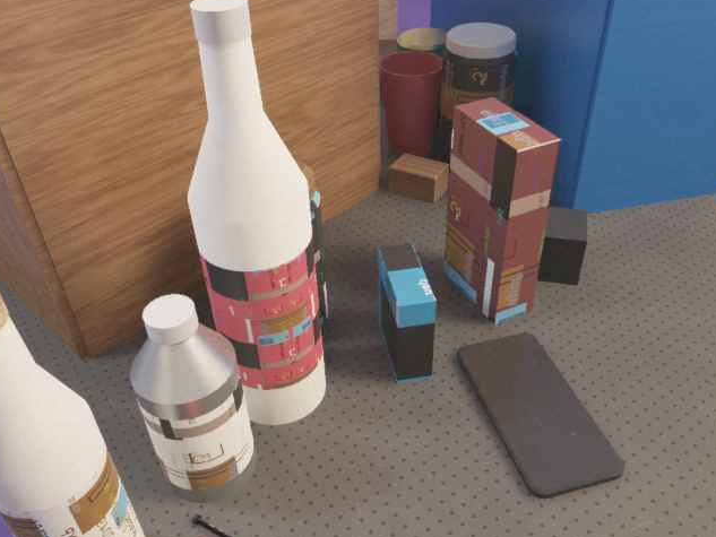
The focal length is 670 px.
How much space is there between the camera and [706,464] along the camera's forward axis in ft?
1.551

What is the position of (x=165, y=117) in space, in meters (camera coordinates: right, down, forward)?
(-0.151, -0.119, 0.529)

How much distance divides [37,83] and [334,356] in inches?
11.87

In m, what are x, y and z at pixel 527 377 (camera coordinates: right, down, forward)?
(0.134, 0.086, 0.531)

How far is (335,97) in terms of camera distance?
660 millimetres

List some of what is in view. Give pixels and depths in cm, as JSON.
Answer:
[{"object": "box", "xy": [406, 312], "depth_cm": 49.4}, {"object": "phone", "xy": [538, 416], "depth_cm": 50.0}]

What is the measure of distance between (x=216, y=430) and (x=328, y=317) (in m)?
0.203

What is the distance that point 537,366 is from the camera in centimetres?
53.9

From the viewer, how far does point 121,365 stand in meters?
0.566

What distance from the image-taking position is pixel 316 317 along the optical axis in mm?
480

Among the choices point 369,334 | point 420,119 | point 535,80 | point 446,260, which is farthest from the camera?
point 420,119

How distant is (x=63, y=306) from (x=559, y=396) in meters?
0.397

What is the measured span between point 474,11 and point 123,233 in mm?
570

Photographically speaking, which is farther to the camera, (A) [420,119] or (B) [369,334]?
(A) [420,119]

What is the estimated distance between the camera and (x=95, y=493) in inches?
13.74

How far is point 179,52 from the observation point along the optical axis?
51.5 cm

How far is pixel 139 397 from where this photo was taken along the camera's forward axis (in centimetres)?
40.6

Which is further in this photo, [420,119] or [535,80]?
[420,119]
